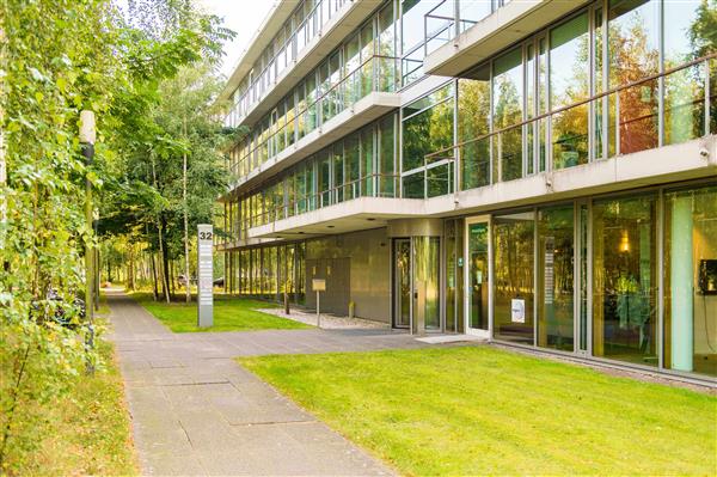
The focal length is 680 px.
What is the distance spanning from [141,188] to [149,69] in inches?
172

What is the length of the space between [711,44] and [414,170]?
912cm

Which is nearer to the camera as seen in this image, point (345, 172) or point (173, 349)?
point (173, 349)

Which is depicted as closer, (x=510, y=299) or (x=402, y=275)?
(x=510, y=299)

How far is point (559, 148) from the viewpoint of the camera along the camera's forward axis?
12.3m

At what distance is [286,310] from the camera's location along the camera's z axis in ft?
81.0

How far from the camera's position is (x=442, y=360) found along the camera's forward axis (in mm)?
12148

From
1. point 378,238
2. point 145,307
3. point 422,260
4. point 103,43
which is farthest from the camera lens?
point 145,307

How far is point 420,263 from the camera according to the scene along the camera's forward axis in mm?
17453

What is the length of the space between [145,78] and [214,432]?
27.1 ft

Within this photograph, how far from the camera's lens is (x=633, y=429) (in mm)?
7113

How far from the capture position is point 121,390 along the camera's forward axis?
9266 mm

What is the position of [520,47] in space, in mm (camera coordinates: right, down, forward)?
(3294, -3890, 13812)

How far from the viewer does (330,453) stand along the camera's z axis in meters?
6.22

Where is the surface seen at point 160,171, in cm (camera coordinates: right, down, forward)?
(-912, -309, 3130)

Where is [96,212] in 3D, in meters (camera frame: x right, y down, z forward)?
(-7.12, -0.71, 18.42)

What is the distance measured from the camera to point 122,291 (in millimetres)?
52625

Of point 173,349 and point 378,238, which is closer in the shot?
point 173,349

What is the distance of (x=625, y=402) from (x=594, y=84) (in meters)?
5.84

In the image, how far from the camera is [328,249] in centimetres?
2619

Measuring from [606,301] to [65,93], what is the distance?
9.42 meters

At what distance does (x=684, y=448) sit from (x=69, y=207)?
6213mm

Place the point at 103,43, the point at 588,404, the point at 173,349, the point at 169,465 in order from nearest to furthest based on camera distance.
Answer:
the point at 169,465
the point at 588,404
the point at 103,43
the point at 173,349
